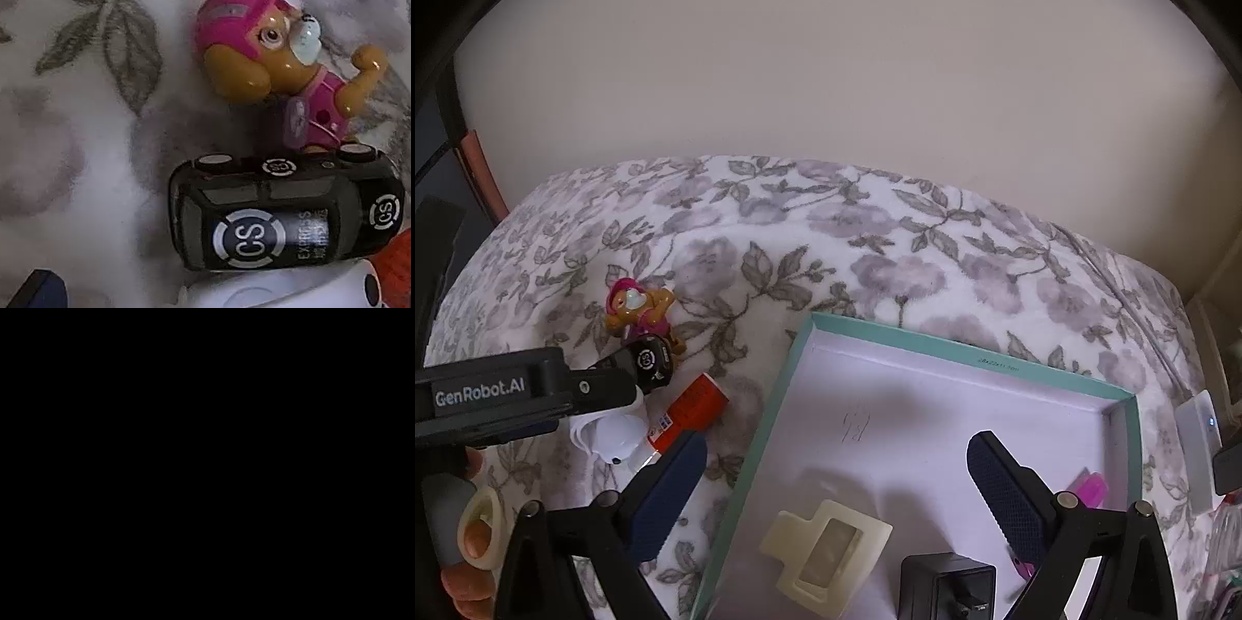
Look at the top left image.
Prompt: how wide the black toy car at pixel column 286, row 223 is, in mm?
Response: 33 millimetres.

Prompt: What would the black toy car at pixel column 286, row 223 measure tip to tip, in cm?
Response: 7.1 centimetres.

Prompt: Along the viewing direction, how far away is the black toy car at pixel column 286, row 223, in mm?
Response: 117 millimetres.

